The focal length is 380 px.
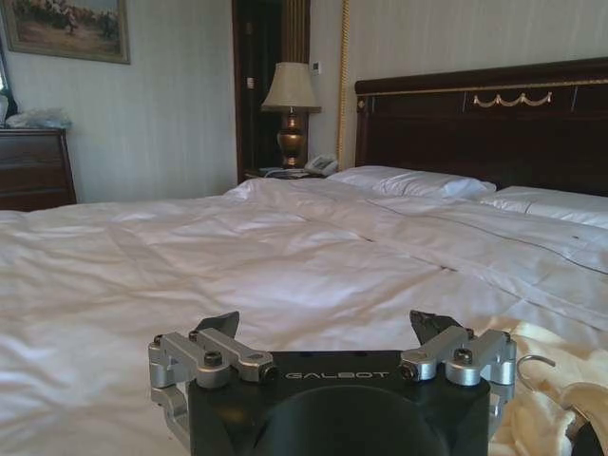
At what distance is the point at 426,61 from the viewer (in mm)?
2082

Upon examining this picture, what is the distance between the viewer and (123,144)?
10.774ft

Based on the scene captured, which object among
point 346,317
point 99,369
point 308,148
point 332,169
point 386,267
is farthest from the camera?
point 308,148

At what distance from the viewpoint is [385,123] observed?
90.93 inches

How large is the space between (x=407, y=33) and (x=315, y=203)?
4.562 ft

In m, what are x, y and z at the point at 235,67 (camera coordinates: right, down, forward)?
(-0.701, -1.627, 3.687)

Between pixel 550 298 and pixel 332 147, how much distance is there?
87.09 inches

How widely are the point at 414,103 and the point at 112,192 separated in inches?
104.77

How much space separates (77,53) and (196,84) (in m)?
0.984

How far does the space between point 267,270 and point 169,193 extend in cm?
305.0

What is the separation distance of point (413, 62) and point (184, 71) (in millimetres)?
2253

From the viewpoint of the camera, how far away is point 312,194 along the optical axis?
1.534m

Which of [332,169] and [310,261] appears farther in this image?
[332,169]

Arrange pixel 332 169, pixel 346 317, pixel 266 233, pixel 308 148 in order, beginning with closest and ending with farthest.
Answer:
pixel 346 317 < pixel 266 233 < pixel 332 169 < pixel 308 148

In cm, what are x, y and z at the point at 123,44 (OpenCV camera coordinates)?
(-153.0, -157.2, 309.9)

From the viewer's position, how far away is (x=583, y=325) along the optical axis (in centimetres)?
65.7

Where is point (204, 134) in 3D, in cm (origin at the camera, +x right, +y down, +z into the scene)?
(-100.8, -97.5, 371.8)

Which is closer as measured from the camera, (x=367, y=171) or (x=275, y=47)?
(x=367, y=171)

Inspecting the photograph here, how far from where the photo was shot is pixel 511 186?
5.598ft

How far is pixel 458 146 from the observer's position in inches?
77.07

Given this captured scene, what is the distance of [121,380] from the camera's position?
0.514 meters

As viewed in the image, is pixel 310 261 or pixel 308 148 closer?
pixel 310 261

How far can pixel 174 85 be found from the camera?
3433 mm
